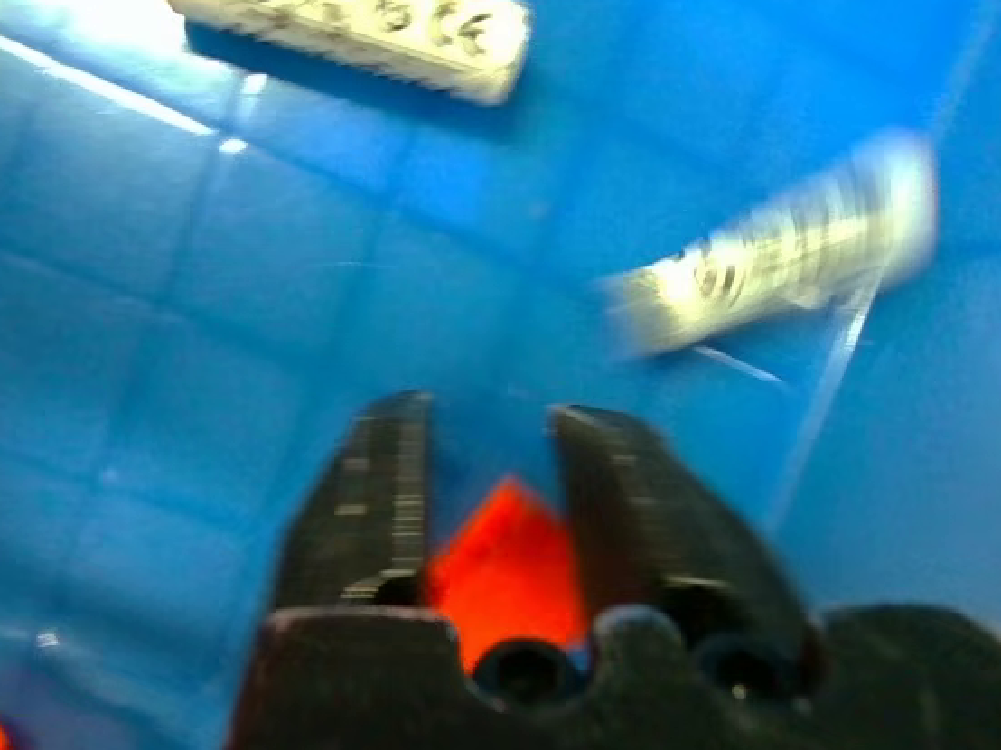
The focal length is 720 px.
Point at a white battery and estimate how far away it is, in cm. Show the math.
Location: (853, 228)
Opposite edges: (760, 209), (812, 306)
Size in the image = sqrt((812 - 760)**2 + (306 - 209)**2) = 110 px
Actual size ~ 1.8 cm
Distance = focal length * actual size / size in the image = 720 * 1.8 / 110 = 11.8 cm
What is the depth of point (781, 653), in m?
0.063
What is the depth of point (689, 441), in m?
0.118
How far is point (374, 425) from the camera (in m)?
0.105
